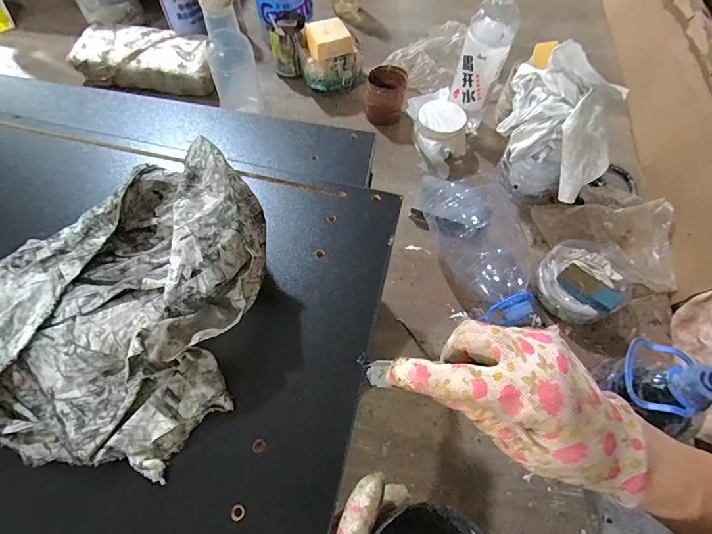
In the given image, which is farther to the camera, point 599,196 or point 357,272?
point 599,196

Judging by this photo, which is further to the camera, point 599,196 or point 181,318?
point 599,196

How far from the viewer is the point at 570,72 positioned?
19.18 inches

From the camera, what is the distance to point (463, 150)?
616 mm

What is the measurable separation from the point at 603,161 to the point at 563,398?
44.7cm

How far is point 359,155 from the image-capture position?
34.2 centimetres

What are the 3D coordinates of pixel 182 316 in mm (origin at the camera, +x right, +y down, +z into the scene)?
(-96, 27, 215)

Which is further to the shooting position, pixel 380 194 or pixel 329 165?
pixel 329 165

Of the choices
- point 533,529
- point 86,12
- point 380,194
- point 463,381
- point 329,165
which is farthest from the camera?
point 86,12

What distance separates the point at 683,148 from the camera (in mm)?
590

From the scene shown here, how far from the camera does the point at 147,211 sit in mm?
271

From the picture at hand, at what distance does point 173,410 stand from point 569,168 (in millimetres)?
504

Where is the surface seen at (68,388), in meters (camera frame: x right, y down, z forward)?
(-0.160, 0.068, 0.217)

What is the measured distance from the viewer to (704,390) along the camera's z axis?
1.079 ft

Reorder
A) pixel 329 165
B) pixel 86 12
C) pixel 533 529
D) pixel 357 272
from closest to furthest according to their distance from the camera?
pixel 357 272 → pixel 329 165 → pixel 533 529 → pixel 86 12

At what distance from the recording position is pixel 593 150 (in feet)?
1.633

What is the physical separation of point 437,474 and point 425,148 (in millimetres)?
444

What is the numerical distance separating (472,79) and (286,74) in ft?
1.100

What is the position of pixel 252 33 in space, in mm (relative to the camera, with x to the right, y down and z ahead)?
(-208, -469, 779)

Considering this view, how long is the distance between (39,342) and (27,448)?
55 millimetres

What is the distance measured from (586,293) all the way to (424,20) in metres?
0.668

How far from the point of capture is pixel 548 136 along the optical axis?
0.493 metres

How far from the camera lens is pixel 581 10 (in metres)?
0.847
